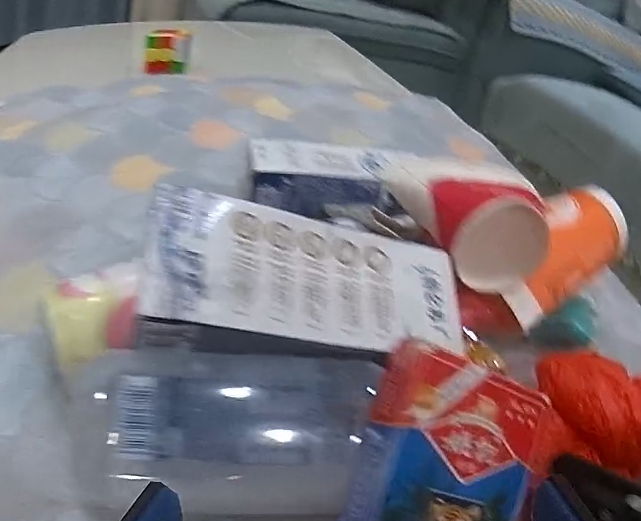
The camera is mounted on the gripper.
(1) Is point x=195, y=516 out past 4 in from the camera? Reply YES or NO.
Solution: YES
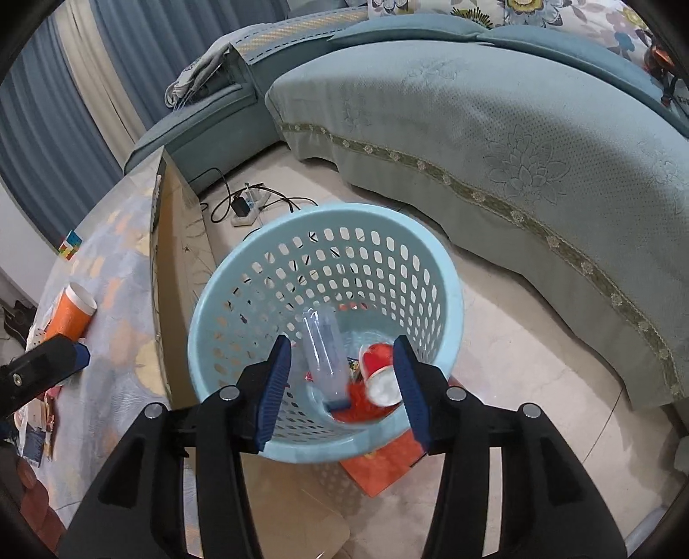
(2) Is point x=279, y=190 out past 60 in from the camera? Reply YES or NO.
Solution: NO
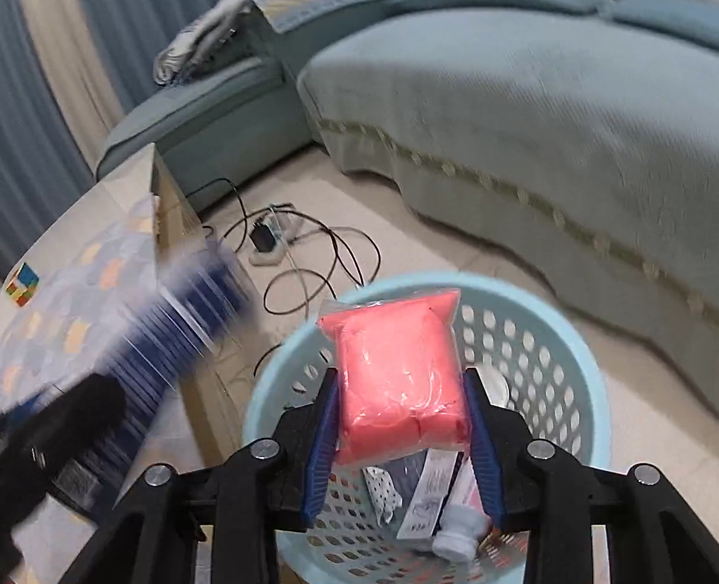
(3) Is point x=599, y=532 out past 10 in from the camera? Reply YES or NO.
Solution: YES
